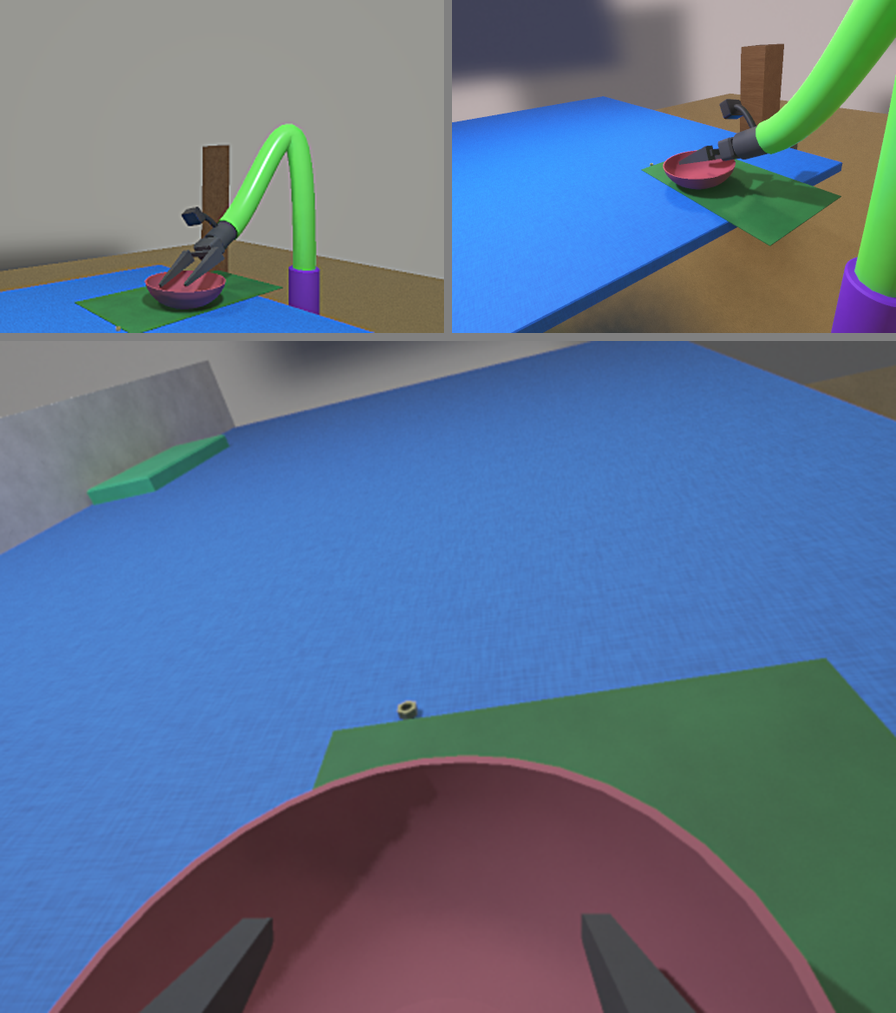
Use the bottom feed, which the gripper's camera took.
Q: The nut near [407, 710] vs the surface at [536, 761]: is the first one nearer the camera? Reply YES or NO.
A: NO
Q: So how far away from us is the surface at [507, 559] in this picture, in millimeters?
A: Around 440 mm
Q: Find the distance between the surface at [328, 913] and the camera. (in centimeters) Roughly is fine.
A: Around 19 cm
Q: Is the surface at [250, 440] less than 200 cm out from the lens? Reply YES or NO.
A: YES
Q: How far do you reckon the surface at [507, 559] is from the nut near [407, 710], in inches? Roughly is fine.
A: Around 7 in
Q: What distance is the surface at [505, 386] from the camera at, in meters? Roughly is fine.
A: Around 1.13 m
